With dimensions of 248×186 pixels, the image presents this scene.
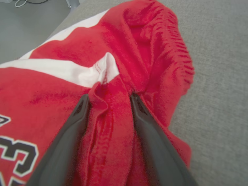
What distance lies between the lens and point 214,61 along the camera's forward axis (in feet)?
0.336

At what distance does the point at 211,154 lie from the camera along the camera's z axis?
3.09 inches

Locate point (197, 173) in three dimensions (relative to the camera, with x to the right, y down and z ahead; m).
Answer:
(0.042, 0.046, 0.076)

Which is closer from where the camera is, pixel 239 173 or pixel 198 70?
pixel 239 173

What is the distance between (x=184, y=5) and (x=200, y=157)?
14.3 cm

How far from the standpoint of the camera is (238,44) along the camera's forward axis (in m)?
0.107

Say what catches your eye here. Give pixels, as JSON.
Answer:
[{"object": "red garment", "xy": [56, 84]}]

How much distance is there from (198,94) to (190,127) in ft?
0.080

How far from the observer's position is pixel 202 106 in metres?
0.090

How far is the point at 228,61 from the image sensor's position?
0.332 feet

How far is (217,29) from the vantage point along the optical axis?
4.56 inches

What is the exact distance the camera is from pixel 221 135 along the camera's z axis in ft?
0.269

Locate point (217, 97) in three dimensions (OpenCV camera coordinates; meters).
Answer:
(0.063, 0.003, 0.091)

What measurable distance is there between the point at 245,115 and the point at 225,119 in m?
0.013

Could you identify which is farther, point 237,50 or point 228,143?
point 237,50

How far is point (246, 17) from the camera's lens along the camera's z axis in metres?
0.119

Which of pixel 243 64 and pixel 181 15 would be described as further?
pixel 181 15

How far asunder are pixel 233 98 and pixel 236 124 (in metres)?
0.017
